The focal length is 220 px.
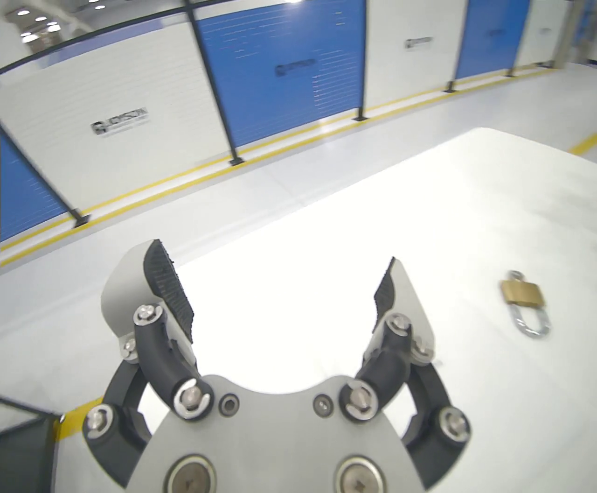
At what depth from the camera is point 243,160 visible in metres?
2.044

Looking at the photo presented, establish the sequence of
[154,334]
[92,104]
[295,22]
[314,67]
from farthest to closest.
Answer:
[314,67] → [295,22] → [92,104] → [154,334]

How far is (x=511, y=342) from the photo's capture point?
0.231m

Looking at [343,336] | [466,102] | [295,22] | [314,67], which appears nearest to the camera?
[343,336]

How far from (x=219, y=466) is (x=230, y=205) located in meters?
1.661

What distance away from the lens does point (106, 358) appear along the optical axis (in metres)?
0.977

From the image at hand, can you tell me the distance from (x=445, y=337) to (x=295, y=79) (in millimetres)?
2235

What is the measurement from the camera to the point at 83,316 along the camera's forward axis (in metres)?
1.154

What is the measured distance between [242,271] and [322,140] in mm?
2087

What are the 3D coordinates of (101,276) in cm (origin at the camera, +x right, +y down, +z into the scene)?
(-112.1, 17.2, 134.1)

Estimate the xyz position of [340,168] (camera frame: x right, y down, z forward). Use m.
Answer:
(0.455, -0.634, 1.747)

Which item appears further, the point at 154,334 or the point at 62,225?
the point at 62,225

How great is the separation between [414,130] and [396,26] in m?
0.970

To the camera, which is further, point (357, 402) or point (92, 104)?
point (92, 104)

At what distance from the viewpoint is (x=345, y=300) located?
302 mm

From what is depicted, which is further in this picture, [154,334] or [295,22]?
[295,22]

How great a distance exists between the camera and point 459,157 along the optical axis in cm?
50.3

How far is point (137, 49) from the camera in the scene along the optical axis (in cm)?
133.3

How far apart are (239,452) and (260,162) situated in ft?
6.973

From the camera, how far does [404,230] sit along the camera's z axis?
0.377 meters

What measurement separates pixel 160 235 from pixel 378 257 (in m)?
1.535

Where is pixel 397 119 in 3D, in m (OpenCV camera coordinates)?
(1.180, -1.326, 2.220)

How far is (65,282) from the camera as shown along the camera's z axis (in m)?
1.355
